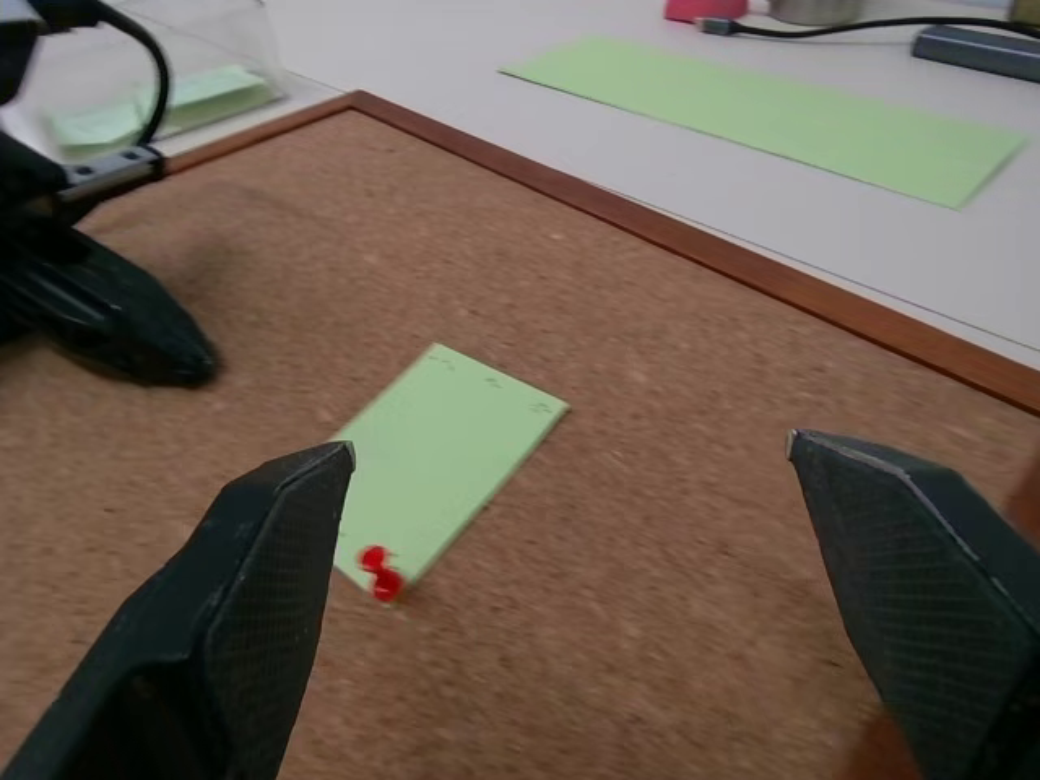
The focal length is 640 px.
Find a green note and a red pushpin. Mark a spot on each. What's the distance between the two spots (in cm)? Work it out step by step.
Green note: pixel (933, 158), depth ≈ 31.6 cm
Red pushpin: pixel (387, 584), depth ≈ 14.9 cm
Offset in the image plane ≈ 28.9 cm
Depth offset = 31.6 − 14.9 = 16.7 cm
Straight-line distance = √(offset in the image plane² + depth offset²) = √(28.9² + 16.7²) = 33.4 cm
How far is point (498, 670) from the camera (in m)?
0.137
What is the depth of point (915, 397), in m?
0.186
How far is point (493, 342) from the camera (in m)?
0.213
